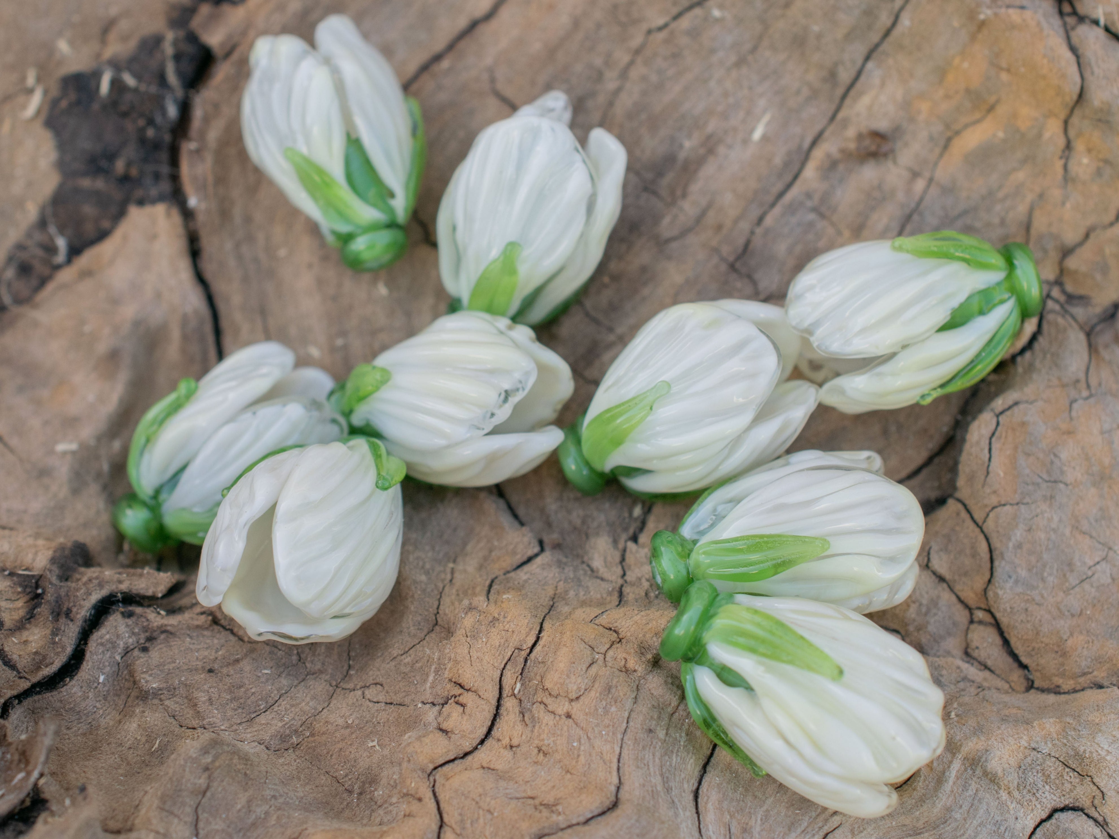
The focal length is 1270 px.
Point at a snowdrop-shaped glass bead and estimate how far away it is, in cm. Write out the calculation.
Location: (808, 694)
Edge pixels: (674, 620), (927, 761)
Size in the image = √((927 − 674)² + (761 − 620)²) = 290 px
Physical size ≈ 1.9 cm
Depth = focal length × physical size / size in the image = 1270 × 1.9 / 290 = 8.3 cm
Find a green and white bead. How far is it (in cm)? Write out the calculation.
Location: (909, 316)
Edge pixels: (806, 342), (1041, 284)
Size in the image = √((1041 − 806)² + (342 − 284)²) = 242 px
Physical size ≈ 1.9 cm
Depth = focal length × physical size / size in the image = 1270 × 1.9 / 242 = 10.0 cm
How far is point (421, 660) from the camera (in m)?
0.096
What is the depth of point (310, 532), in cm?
9.0
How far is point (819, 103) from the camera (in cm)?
11.4
